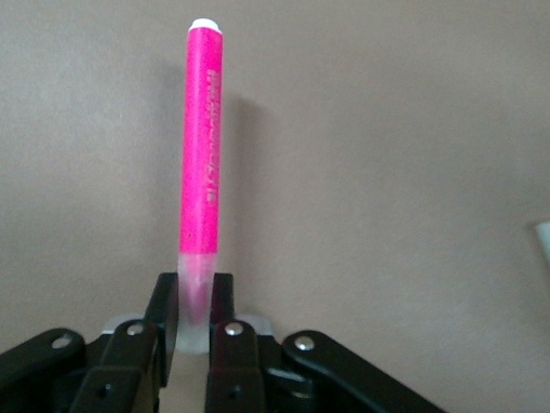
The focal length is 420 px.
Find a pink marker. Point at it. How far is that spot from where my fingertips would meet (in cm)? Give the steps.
Where the fingertips would meet: pixel (195, 316), depth ≈ 16.4 cm
Pink marker: pixel (204, 37), depth ≈ 16.8 cm
Forward = object depth − fingertip depth = 16.8 − 16.4 = 0.4 cm
Right of the fingertips ≈ 0.4 cm
Down from the fingertips ≈ -11.1 cm
Total distance = √(forward² + right² + down²) = √(0.4² + 0.4² + (-11.1)²) = 11.1 cm
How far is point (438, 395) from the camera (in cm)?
17.7
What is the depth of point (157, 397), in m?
0.121
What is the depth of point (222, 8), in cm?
23.6
